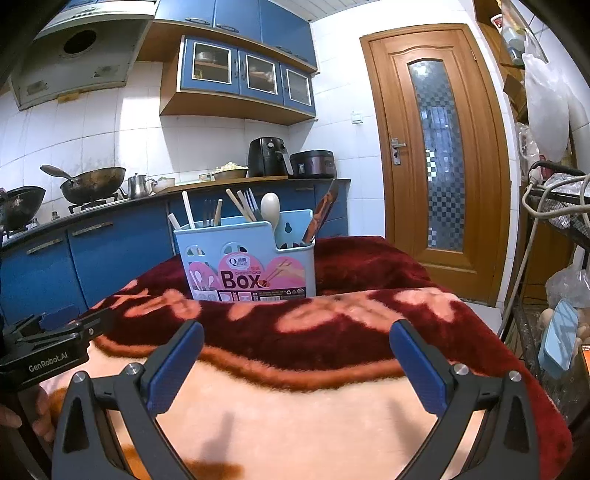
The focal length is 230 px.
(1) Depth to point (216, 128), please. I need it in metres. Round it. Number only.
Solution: 1.25
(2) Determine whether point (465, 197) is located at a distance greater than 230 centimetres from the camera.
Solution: no
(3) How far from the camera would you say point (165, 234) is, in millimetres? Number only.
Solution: 690
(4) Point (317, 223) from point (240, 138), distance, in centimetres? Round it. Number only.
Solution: 146
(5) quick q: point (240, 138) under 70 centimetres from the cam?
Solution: no
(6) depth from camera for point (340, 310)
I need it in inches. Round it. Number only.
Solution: 10
